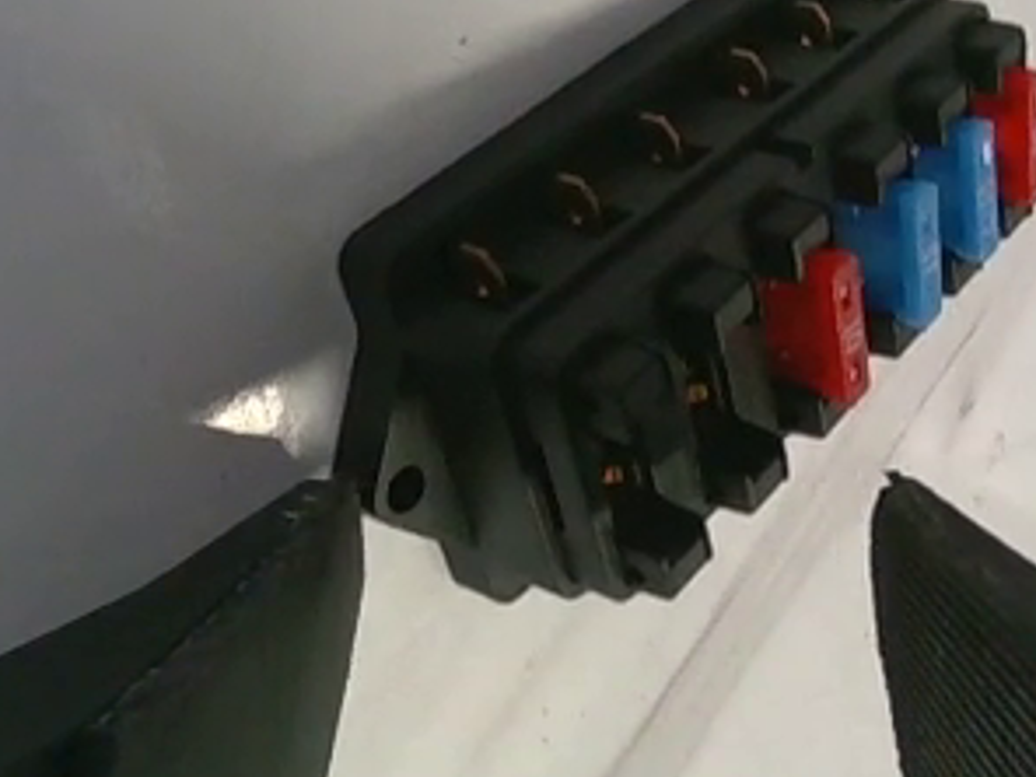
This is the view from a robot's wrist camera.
Width-wise, the red fuse at (810,323) comes in at 1.1 cm.
